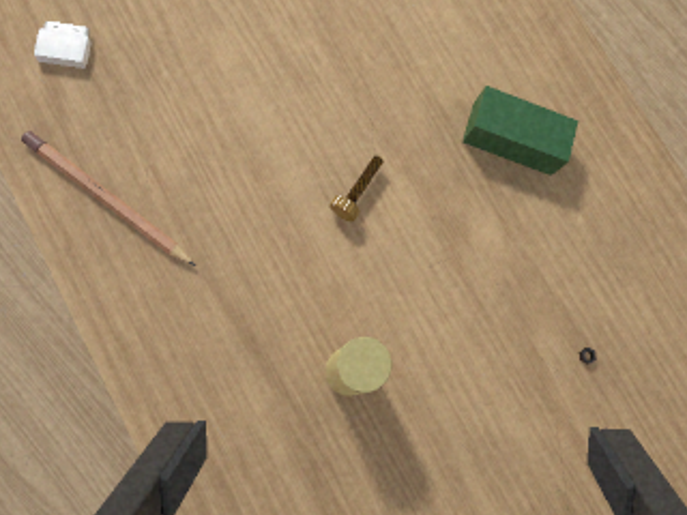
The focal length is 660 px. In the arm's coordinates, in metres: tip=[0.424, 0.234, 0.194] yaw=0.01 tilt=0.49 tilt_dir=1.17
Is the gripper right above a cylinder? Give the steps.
Cylinder: at (359, 368)
Spot straight below the gripper: (308, 424)
Offset right in the image ≈ 0.020 m
Offset up in the image ≈ 0.031 m
Image right, in the arm's axes = (cos(yaw), sin(yaw)) = (cos(0.01), sin(0.01)) = (1.000, 0.010)
Image up, in the arm's axes = (-sin(yaw), cos(yaw)) = (-0.010, 1.000)
Move = offset right × image right + offset up × image up = 0.020 × (1.000, 0.010) + 0.031 × (-0.010, 1.000) = (0.020, 0.031) m
Goal = tip + move = (0.424, 0.234) + (0.020, 0.031) = (0.444, 0.265) m
Length of the move = √(0.020² + 0.031²) = 0.037 m
Lined up (within 0.02 m)? 0.037 ≥ 0.02, so no
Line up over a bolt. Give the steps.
Bolt: at (348, 202)
Spot straight below the gripper: (308, 424)
Offset right in the image ≈ 0.016 m
Offset up in the image ≈ 0.137 m
Image right, in the arm's axes = (cos(yaw), sin(yaw)) = (cos(0.01), sin(0.01)) = (1.000, 0.010)
Image up, in the arm's axes = (-sin(yaw), cos(yaw)) = (-0.010, 1.000)
Move = offset right × image right + offset up × image up = 0.016 × (1.000, 0.010) + 0.137 × (-0.010, 1.000) = (0.015, 0.137) m
Goal = tip + move = (0.424, 0.234) + (0.015, 0.137) = (0.439, 0.371) m
Length of the move = √(0.015² + 0.137²) = 0.138 m
Lined up to begin with (within 0.02 m)? 0.138 ≥ 0.02, so no
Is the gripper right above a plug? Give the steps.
Plug: at (63, 43)
Spot straight below the gripper: (308, 424)
Offset right in the image ≈ -0.169 m
Offset up in the image ≈ 0.232 m
Image right, in the arm's axes = (cos(yaw), sin(yaw)) = (cos(0.01), sin(0.01)) = (1.000, 0.010)
Image up, in the arm's axes = (-sin(yaw), cos(yaw)) = (-0.010, 1.000)
Move = offset right × image right + offset up × image up = -0.169 × (1.000, 0.010) + 0.232 × (-0.010, 1.000) = (-0.171, 0.230) m
Goal = tip + move = (0.424, 0.234) + (-0.171, 0.230) = (0.253, 0.464) m
Length of the move = √((-0.171)² + 0.230²) = 0.287 m
Lined up (within 0.02 m)? 0.287 ≥ 0.02, so no
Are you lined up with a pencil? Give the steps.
Pencil: at (104, 196)
Spot straight below the gripper: (308, 424)
Offset right in the image ≈ -0.132 m
Offset up in the image ≈ 0.132 m
Image right, in the arm's axes = (cos(yaw), sin(yaw)) = (cos(0.01), sin(0.01)) = (1.000, 0.010)
Image up, in the arm's axes = (-sin(yaw), cos(yaw)) = (-0.010, 1.000)
Move = offset right × image right + offset up × image up = -0.132 × (1.000, 0.010) + 0.132 × (-0.010, 1.000) = (-0.133, 0.131) m
Goal = tip + move = (0.424, 0.234) + (-0.133, 0.131) = (0.291, 0.365) m
Length of the move = √((-0.133)² + 0.131²) = 0.187 m
Lined up (within 0.02 m)? 0.187 ≥ 0.02, so no
